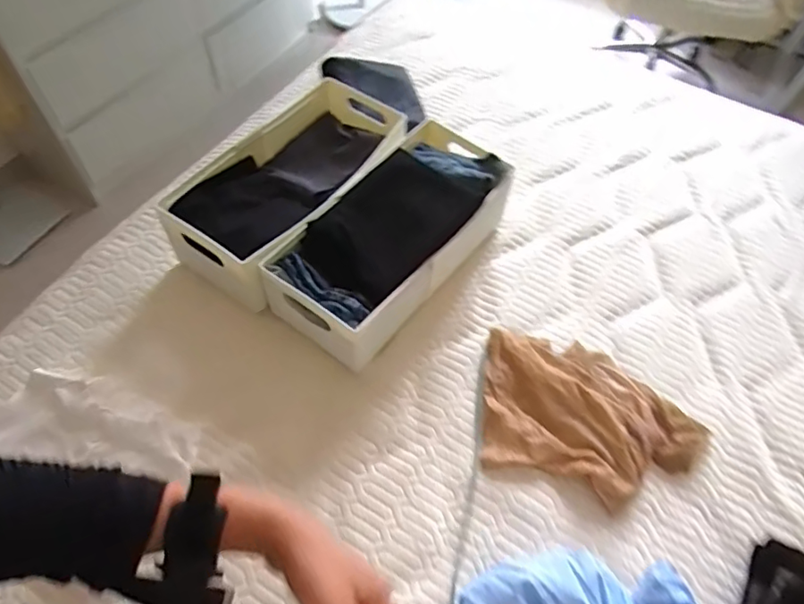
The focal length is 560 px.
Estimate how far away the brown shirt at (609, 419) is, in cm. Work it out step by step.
Edges: (484, 361), (708, 444)
Actual size ≈ 36.6 cm
Size in pixels = √((708 - 484)² + (444 - 361)²) = 239 px
Distance from the camera = focal length · actual size / size in pixels = 560 · 36.6 / 239 = 85.8 cm
